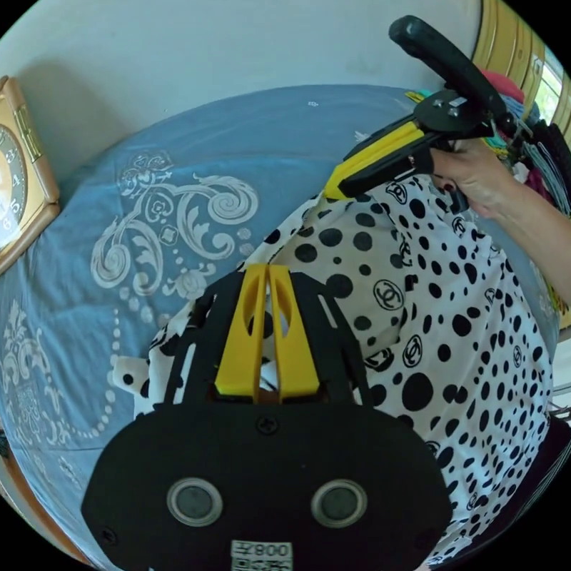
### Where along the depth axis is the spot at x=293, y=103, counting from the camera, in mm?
Looks like 405 mm.

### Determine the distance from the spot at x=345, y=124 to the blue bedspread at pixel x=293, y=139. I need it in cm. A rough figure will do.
Somewhere around 17 cm.

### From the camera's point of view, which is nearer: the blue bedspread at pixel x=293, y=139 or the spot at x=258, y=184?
Closer: the spot at x=258, y=184

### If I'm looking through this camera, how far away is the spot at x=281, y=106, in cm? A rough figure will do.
I'd say 39 cm.

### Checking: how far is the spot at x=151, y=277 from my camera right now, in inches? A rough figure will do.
9 in.

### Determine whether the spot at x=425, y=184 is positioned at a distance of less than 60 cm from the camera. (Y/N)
Y

